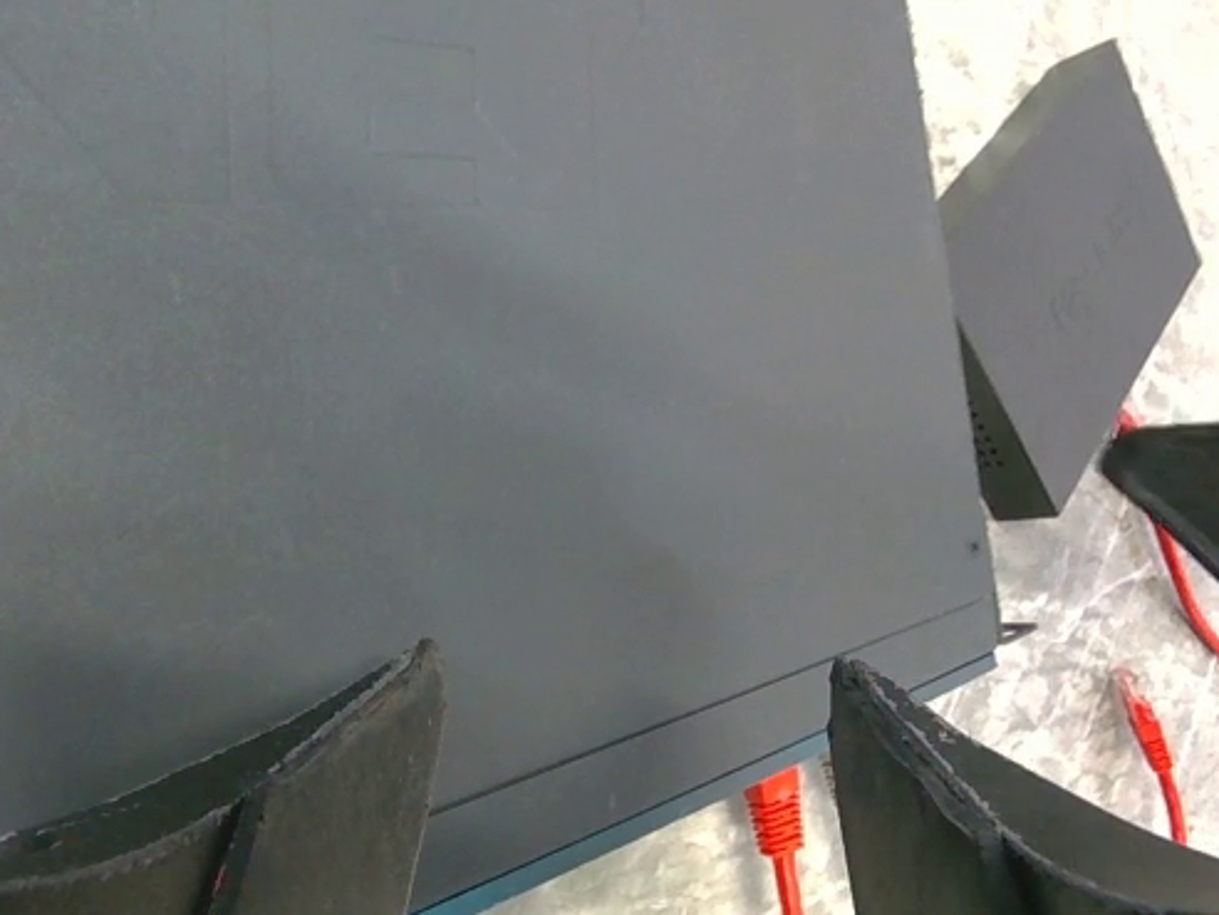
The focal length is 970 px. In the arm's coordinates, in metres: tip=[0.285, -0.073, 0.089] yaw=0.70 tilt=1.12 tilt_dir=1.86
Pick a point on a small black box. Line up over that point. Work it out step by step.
Small black box: pixel (1069, 249)
Going straight down, the gripper lands at: (514, 668)
Offset right in the image ≈ 0.219 m
Offset up in the image ≈ 0.141 m
Image right, in the arm's axes = (cos(yaw), sin(yaw)) = (cos(0.70), sin(0.70)) = (0.765, 0.644)
Image up, in the arm's axes = (-sin(yaw), cos(yaw)) = (-0.644, 0.765)
Move = offset right · image right + offset up · image up = 0.219 · (0.765, 0.644) + 0.141 · (-0.644, 0.765) = (0.077, 0.249) m
New position = tip + move = (0.285, -0.073) + (0.077, 0.249) = (0.362, 0.176) m
Length of the move = √(0.077² + 0.249²) = 0.261 m
Lined up before the move (within 0.02 m)? 0.261 ≥ 0.02, so no
